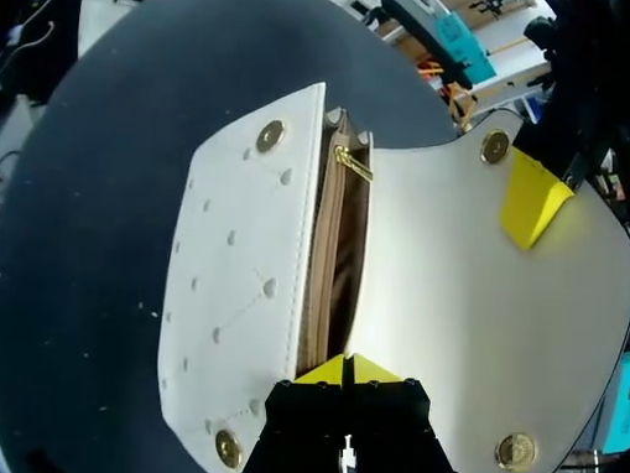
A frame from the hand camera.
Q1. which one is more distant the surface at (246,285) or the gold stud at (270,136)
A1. gold stud at (270,136)

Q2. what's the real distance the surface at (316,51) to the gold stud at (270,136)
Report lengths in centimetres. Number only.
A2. 30

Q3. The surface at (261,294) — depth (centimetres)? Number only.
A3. 11

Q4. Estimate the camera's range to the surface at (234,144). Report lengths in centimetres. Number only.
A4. 16

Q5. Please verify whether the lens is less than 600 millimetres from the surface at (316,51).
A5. Yes.

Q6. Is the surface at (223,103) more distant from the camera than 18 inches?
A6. No.

